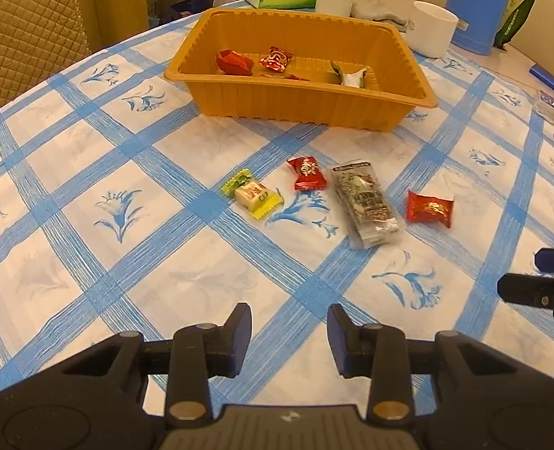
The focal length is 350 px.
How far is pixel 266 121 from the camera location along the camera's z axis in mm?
368

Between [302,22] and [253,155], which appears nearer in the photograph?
[253,155]

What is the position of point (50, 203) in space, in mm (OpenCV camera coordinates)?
(-223, -21, 289)

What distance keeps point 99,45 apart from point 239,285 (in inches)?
53.08

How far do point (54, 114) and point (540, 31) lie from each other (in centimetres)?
137.4

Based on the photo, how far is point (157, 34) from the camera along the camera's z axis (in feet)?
1.649

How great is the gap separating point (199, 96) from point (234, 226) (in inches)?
5.86

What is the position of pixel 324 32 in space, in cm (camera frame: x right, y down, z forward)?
(6.4, -27.3, 43.6)

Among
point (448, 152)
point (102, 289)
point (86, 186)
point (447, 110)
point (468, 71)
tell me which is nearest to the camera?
point (102, 289)

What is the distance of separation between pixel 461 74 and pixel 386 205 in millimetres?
392

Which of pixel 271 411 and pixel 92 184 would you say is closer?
pixel 271 411

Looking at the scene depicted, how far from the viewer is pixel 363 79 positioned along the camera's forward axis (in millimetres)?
439

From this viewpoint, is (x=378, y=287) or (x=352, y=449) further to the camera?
(x=378, y=287)

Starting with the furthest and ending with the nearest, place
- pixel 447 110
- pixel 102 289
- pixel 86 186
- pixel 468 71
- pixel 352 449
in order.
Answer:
1. pixel 468 71
2. pixel 447 110
3. pixel 86 186
4. pixel 102 289
5. pixel 352 449

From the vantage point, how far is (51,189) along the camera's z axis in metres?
0.298

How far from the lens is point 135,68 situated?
43.2 cm

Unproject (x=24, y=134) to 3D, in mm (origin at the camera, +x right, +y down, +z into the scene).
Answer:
(-324, -115, 347)

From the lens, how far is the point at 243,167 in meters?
0.326

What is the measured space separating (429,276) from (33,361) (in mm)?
329

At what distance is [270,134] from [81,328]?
0.848ft

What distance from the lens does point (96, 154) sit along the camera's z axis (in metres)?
0.328

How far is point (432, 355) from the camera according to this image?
0.084 meters

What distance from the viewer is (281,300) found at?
0.252 meters
